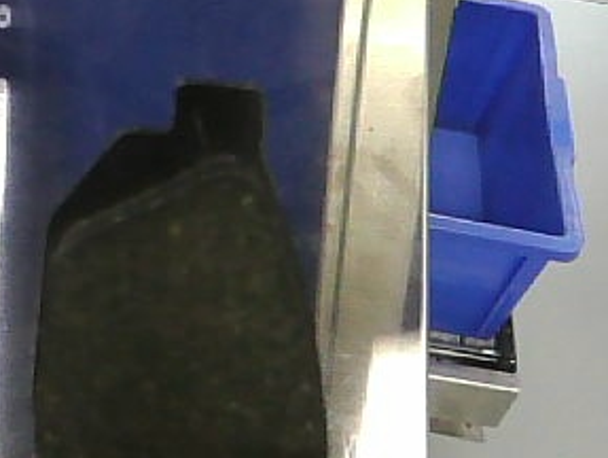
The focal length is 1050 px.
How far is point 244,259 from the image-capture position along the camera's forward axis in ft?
0.39

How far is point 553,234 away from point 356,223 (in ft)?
2.20

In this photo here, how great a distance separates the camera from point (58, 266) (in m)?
0.12

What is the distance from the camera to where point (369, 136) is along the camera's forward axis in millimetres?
458

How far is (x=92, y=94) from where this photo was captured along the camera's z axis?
1.524ft

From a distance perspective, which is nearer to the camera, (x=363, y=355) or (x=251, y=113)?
(x=251, y=113)

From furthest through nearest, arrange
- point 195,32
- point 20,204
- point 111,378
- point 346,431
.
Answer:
point 195,32
point 20,204
point 346,431
point 111,378

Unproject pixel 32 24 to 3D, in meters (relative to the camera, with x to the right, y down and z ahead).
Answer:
(-0.130, -0.098, 0.497)

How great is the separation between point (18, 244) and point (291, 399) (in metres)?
0.30

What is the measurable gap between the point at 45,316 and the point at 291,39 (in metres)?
0.40

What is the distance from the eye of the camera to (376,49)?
19.54 inches

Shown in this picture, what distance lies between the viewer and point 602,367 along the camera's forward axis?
55.80 inches

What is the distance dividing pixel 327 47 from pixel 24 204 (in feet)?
0.54

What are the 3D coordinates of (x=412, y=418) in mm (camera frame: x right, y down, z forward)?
(37, 66, 366)

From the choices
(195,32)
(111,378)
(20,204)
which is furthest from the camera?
(195,32)

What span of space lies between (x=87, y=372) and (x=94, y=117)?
1.146ft

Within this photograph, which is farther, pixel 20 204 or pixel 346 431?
pixel 20 204

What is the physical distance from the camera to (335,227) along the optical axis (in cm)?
42.0

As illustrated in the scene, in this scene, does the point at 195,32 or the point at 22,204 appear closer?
the point at 22,204

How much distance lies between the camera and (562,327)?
1.45 meters

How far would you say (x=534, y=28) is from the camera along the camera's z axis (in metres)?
1.31

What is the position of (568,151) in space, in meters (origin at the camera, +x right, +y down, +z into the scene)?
(0.274, -0.080, 1.146)
